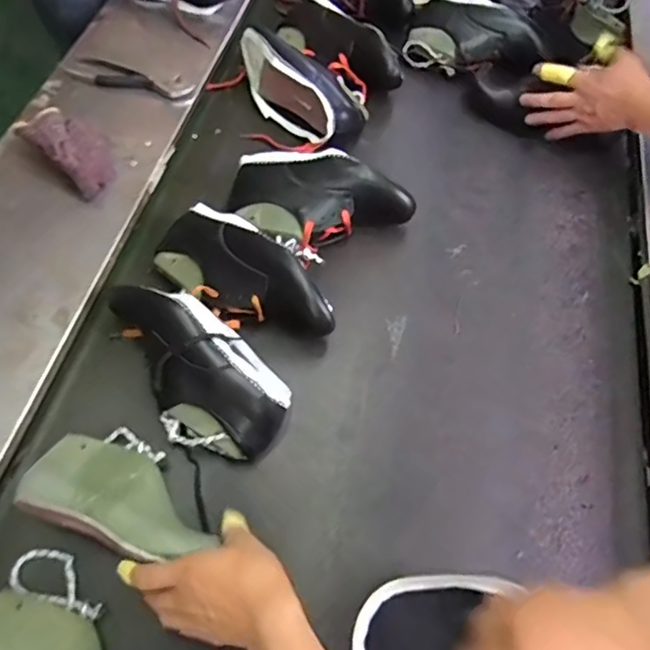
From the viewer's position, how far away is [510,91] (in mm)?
859

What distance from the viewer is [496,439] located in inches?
25.21

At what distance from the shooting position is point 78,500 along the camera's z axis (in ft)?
1.695

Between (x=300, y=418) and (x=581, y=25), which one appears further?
(x=581, y=25)

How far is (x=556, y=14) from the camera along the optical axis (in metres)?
0.919

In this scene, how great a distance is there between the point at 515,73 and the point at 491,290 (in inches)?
16.34

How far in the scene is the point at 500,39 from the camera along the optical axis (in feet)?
2.975

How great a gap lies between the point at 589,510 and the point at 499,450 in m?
0.112

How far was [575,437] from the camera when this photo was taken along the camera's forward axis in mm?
641

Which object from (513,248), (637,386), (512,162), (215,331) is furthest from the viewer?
(512,162)

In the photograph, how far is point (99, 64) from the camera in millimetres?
825

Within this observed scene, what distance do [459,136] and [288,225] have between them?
35.4cm

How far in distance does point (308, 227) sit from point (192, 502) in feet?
1.201

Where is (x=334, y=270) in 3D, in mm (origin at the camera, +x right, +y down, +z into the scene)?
(13, -71, 719)

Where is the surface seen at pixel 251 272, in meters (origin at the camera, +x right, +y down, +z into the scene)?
(-0.086, -0.062, 0.640)

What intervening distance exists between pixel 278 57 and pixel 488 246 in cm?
41.6

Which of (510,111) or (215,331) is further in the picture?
(510,111)

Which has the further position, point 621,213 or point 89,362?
point 621,213

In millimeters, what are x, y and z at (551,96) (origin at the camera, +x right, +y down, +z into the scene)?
(336, -339, 810)

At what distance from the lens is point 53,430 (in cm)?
60.0

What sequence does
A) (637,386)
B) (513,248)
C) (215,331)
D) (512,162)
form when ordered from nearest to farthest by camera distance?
(215,331), (637,386), (513,248), (512,162)

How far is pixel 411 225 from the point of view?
2.565ft

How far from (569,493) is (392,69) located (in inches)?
26.01
